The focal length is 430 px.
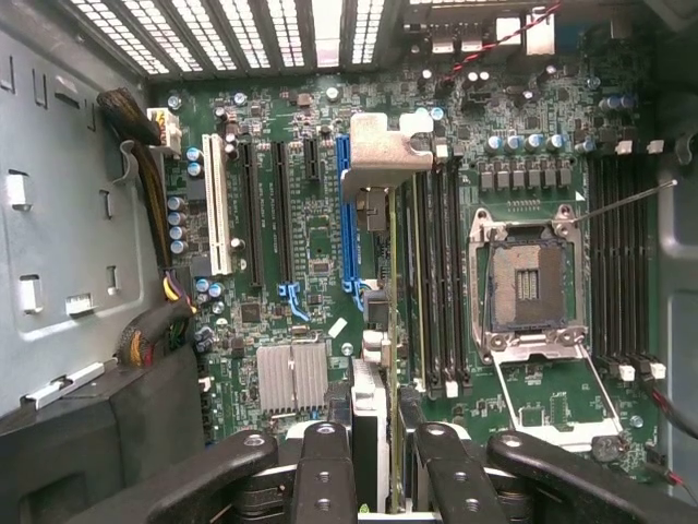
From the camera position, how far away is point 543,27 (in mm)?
247

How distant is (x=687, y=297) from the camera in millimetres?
267

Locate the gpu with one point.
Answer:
(370, 404)

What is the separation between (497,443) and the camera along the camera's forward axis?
0.10 m

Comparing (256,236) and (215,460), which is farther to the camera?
(256,236)

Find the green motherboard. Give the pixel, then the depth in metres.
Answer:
(316, 251), 0.279 metres

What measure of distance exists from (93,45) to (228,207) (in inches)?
4.28

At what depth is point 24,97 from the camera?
0.534ft

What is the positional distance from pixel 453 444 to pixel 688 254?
0.25 metres

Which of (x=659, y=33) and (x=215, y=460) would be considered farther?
(x=659, y=33)

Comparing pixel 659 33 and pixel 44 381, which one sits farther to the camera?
pixel 659 33

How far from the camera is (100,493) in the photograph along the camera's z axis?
16.0cm

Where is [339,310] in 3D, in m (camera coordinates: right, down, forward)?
(-0.005, 0.028, 0.281)

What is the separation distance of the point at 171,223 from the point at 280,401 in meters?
0.13

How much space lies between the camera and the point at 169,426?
0.21 metres

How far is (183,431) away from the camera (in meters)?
0.23

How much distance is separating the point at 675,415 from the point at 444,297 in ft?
0.50

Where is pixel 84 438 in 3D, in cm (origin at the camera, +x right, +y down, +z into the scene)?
(-9.6, 6.2, 15.5)

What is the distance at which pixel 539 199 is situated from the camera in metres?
0.28
